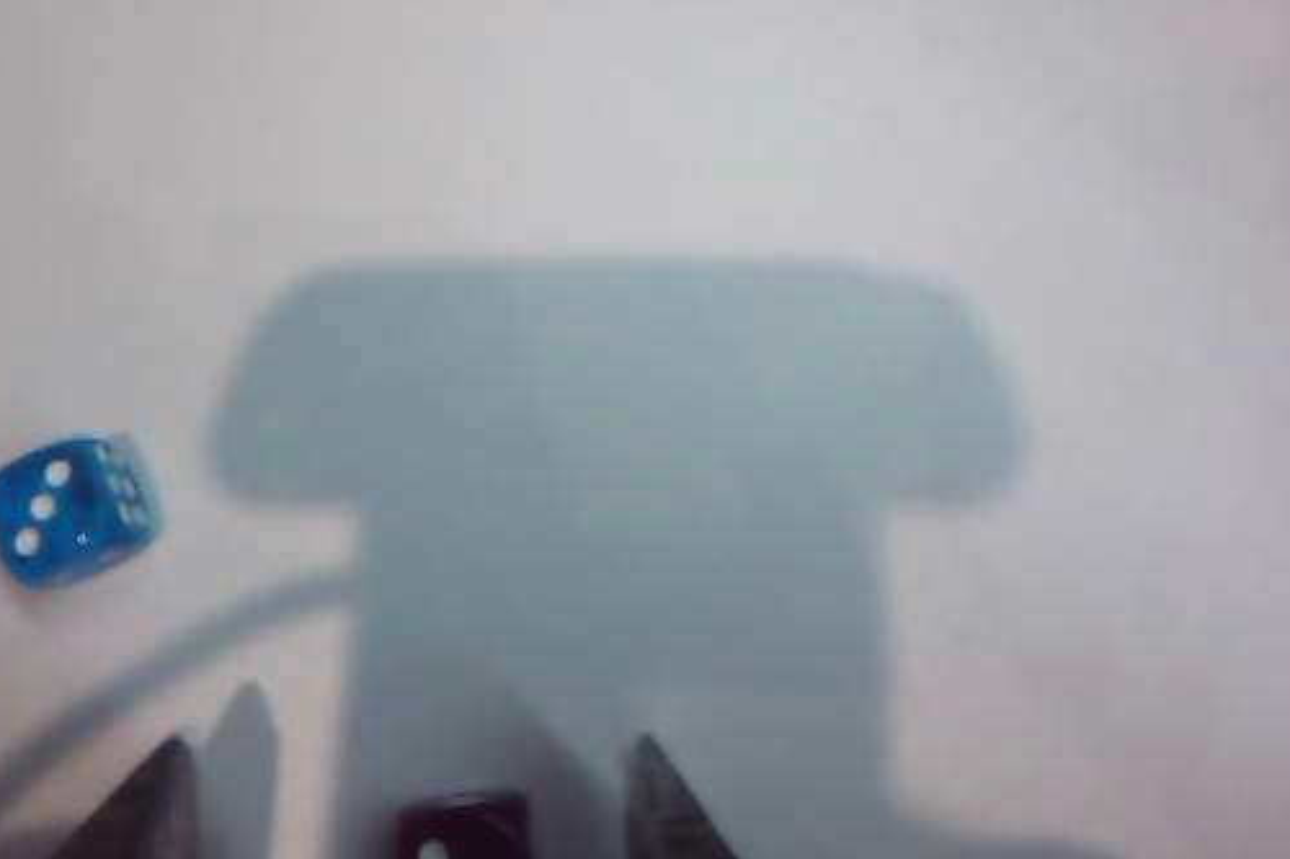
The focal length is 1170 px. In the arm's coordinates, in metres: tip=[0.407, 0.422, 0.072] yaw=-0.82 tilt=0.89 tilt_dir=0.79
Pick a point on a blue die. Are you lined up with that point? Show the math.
Blue die: at (73, 504)
Spot straight below the gripper: (444, 728)
Gap right in the image ≈ -0.037 m
Gap up in the image ≈ 0.021 m
Image right, in the arm's axes = (cos(yaw), sin(yaw)) = (cos(-0.82), sin(-0.82)) = (0.682, -0.731)
Image up, in the arm's axes = (-sin(yaw), cos(yaw)) = (0.731, 0.682)
Move = gap right * image right + gap up * image up = -0.037 * (0.682, -0.731) + 0.021 * (0.731, 0.682) = (-0.010, 0.041) m
Goal = tip + move = (0.407, 0.422) + (-0.010, 0.041) = (0.397, 0.463) m
Length of the move = sqrt((-0.010)^2 + 0.041^2) = 0.042 m
Lined up (within 0.02 m)? 0.042 >= 0.02, so no
